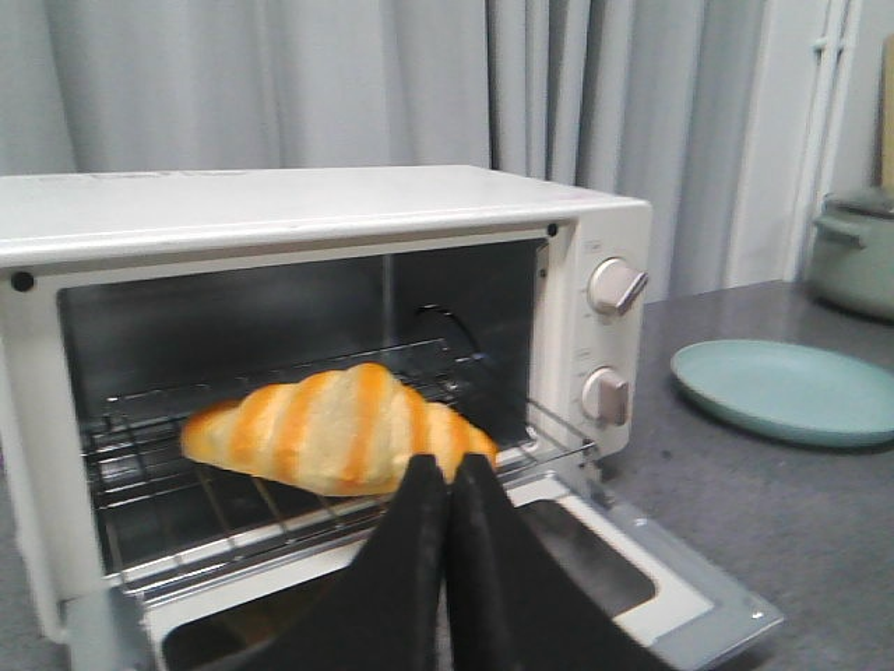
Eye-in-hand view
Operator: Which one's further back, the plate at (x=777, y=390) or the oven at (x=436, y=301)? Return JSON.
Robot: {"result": "plate"}
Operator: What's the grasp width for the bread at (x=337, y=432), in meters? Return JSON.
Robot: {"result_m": 0.062}
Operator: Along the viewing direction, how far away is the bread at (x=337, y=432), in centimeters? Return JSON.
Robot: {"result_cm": 32.8}
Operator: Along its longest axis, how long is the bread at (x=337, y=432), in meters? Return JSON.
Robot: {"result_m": 0.131}
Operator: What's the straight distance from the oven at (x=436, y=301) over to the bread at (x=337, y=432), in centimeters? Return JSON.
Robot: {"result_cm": 20.1}
